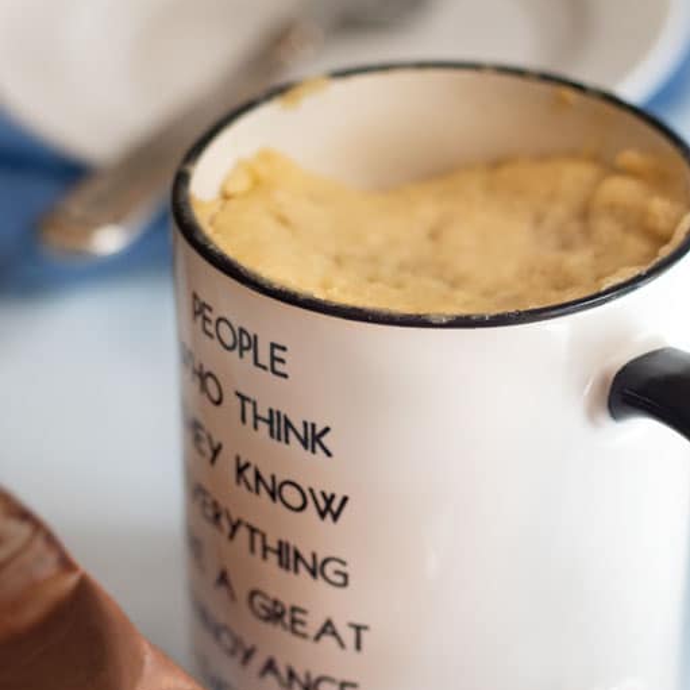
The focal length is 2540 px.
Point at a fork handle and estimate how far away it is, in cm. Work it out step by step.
Location: (161, 154)
Endpoints: (53, 251), (312, 19)
Apparent size = sqrt((312 - 53)^2 + (251 - 19)^2) = 348 px
True size ≈ 7.4 cm
Depth = focal length * true size / apparent size = 2540 * 7.4 / 348 = 54.0 cm
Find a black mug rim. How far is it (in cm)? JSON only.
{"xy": [427, 319], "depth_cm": 38.2}
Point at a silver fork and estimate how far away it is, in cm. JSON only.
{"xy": [327, 12], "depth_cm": 61.5}
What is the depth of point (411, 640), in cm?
40.5
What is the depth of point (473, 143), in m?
0.444
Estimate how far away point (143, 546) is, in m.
0.480
